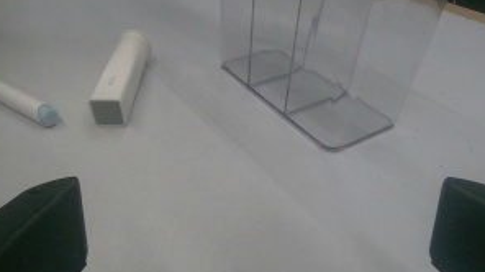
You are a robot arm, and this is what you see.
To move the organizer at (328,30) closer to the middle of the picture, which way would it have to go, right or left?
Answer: left
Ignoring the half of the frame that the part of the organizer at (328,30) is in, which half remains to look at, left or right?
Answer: left
